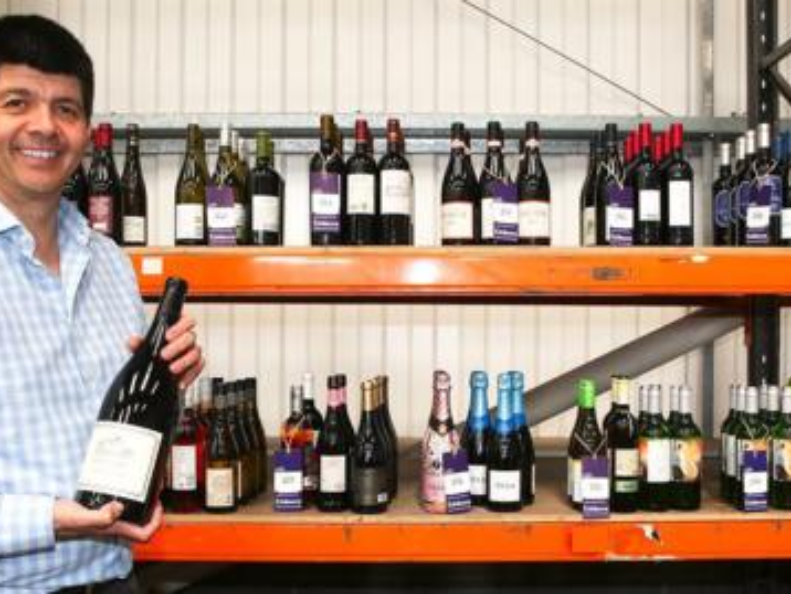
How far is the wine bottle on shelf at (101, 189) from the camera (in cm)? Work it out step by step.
Edge pixels: (104, 122), (104, 235)
Real span ≈ 29.6 cm
Apparent span = 235 - 122 = 113 px
Focal length ≈ 910 px
Distance from the camera = focal length × real span / apparent span = 910 × 29.6 / 113 = 238.4 cm
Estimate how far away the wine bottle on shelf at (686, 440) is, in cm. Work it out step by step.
Edge pixels: (685, 386), (688, 510)
Real span ≈ 28.6 cm
Apparent span = √((688 - 685)² + (510 - 386)²) = 124 px
Distance from the camera = focal length × real span / apparent span = 910 × 28.6 / 124 = 209.9 cm
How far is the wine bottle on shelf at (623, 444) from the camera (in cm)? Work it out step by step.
Edge pixels: (615, 376), (629, 512)
Real span ≈ 30.9 cm
Apparent span = √((629 - 615)² + (512 - 376)²) = 137 px
Distance from the camera = focal length × real span / apparent span = 910 × 30.9 / 137 = 205.2 cm
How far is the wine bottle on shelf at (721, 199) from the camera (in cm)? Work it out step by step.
Edge pixels: (723, 141), (721, 246)
Real span ≈ 27.8 cm
Apparent span = √((723 - 721)² + (246 - 141)²) = 105 px
Distance from the camera = focal length × real span / apparent span = 910 × 27.8 / 105 = 240.9 cm
